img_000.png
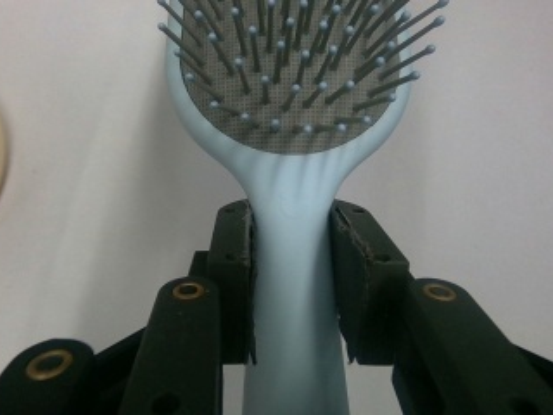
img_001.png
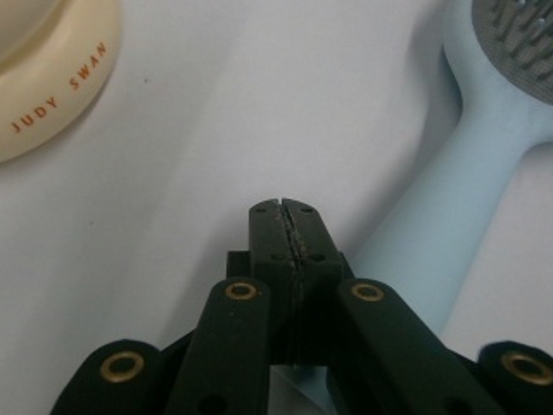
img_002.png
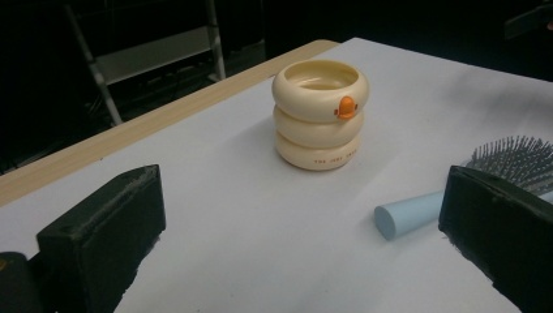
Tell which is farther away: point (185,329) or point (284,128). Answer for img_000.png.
Point (284,128)
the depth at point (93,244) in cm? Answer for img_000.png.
16.8 cm
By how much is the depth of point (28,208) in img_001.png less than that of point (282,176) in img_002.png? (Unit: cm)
21.0 cm
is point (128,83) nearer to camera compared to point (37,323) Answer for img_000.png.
Nope
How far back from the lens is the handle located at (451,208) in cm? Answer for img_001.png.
11.5 cm
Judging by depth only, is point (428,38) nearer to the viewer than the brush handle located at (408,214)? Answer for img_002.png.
Nope
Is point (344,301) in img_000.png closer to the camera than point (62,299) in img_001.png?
Yep
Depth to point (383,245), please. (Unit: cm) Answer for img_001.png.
9.6 cm
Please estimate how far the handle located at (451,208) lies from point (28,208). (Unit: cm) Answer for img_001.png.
13.2 cm
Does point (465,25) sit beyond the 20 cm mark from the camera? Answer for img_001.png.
Nope
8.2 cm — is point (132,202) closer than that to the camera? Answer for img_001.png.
Nope
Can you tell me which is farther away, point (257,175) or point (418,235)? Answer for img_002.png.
Point (257,175)
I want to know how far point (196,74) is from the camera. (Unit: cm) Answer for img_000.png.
9.2 cm
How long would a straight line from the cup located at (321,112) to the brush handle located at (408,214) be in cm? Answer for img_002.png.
12.1 cm
